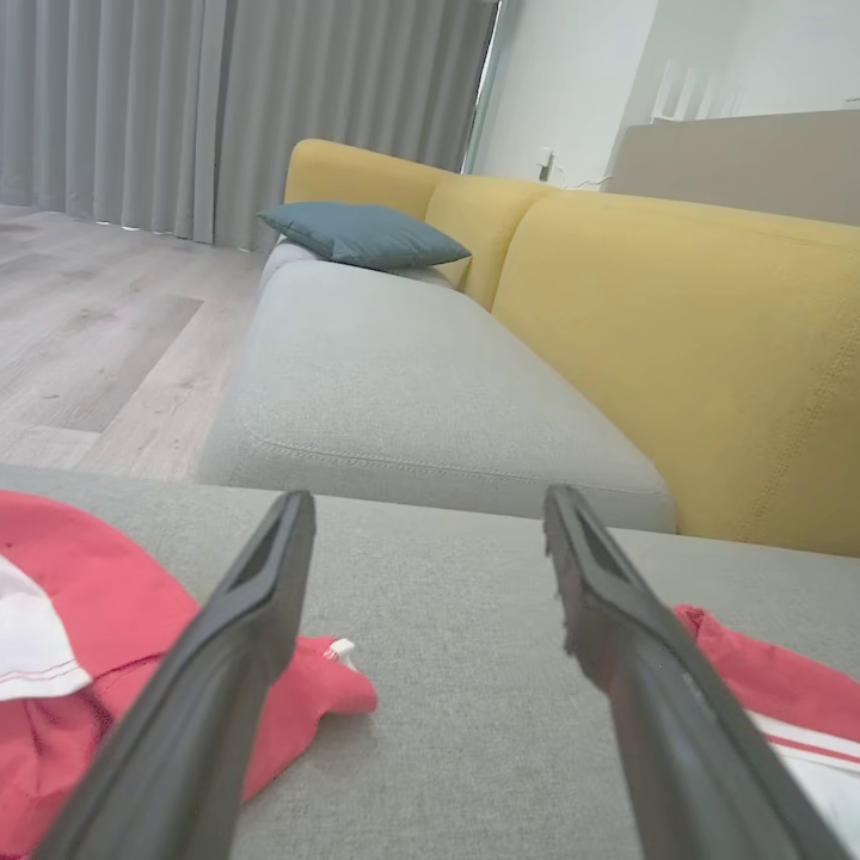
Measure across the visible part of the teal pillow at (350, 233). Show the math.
Physical span ≈ 59.8 cm
Edges: (268, 224), (466, 248)
Span in the image = √((466 - 268)² + (248 - 224)²) = 199 px
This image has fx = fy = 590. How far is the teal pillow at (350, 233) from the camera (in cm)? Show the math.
Depth = focal length · physical span / span in the image = 590 · 59.8 / 199 = 177.3 cm
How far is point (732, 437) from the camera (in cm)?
70.5
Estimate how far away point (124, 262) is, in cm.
252.5
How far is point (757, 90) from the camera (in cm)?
155.6
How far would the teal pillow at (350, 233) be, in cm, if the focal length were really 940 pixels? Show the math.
Depth = focal length · physical span / span in the image = 940 · 59.8 / 199 = 282.5 cm
